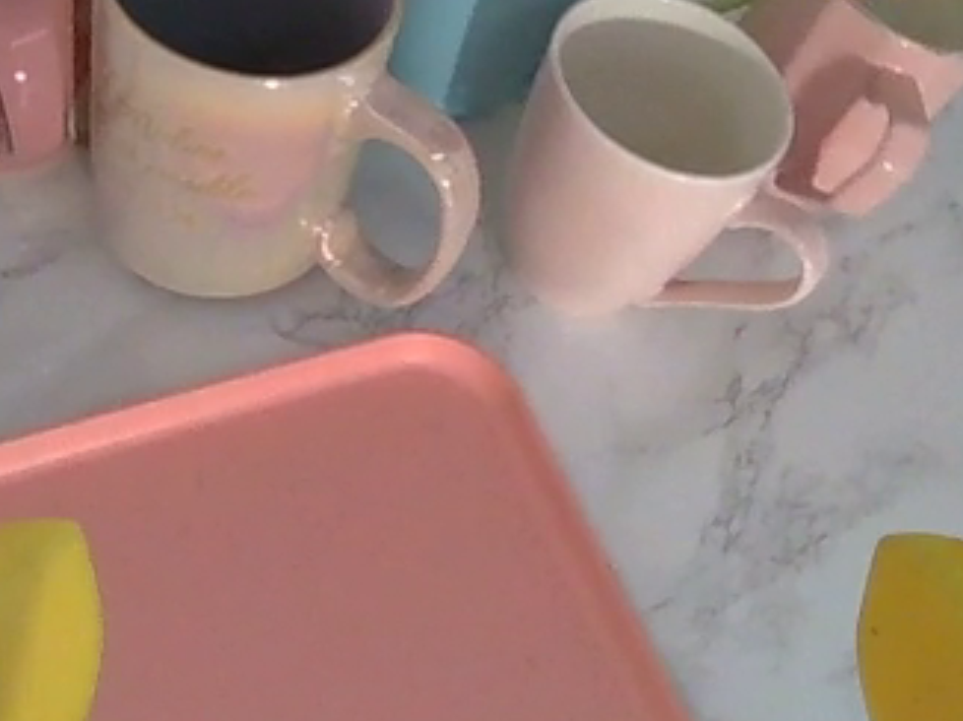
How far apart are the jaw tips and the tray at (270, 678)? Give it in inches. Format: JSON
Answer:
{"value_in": 10.1}
